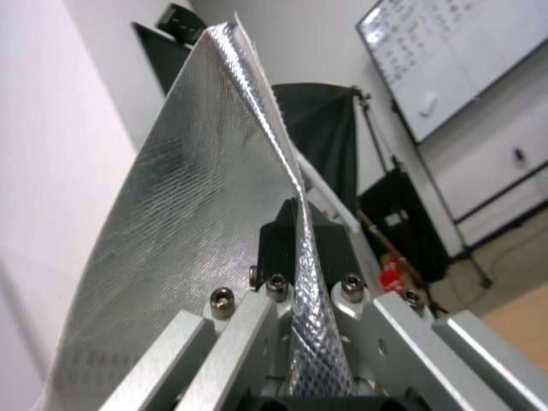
Operator: Which of the point at [290, 36] and the point at [448, 96] is at the front, depth-wise?
Robot: point at [448, 96]
Operator: Depth difference? the point at [506, 25] vs. the point at [201, 209]. Use m. Number only.
Robot: 1.71
Operator: Which of the point at [504, 48] or the point at [478, 199] is the shorter distance from the camera?
Robot: point at [504, 48]
Operator: What's the range from the camera to the point at [504, 258], in m? Number only.
Robot: 2.08
Operator: Based on this photo, what's the distance between the point at [506, 25] and the point at [201, 209], in m? Number only.
Robot: 2.54
